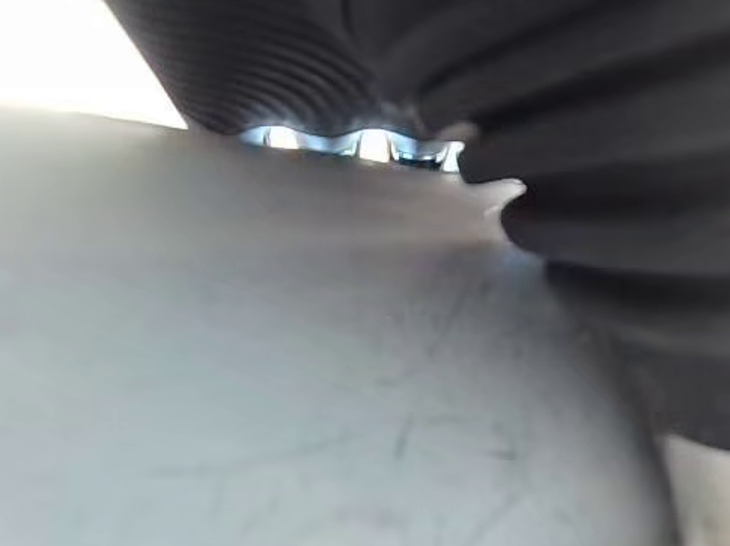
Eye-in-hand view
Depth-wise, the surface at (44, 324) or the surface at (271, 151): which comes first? The surface at (44, 324).
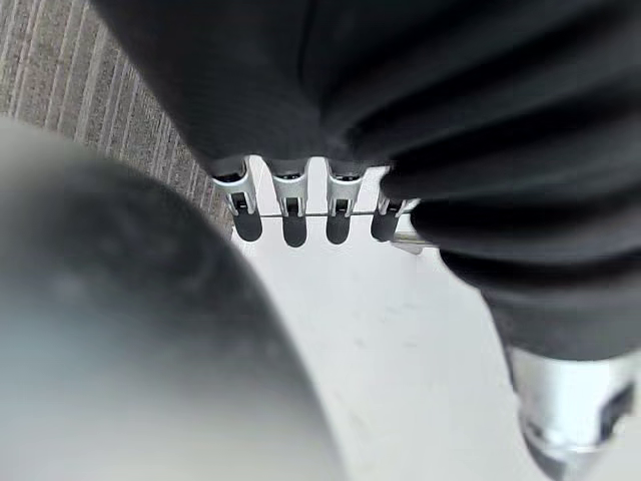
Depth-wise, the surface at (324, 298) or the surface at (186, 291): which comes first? The surface at (186, 291).
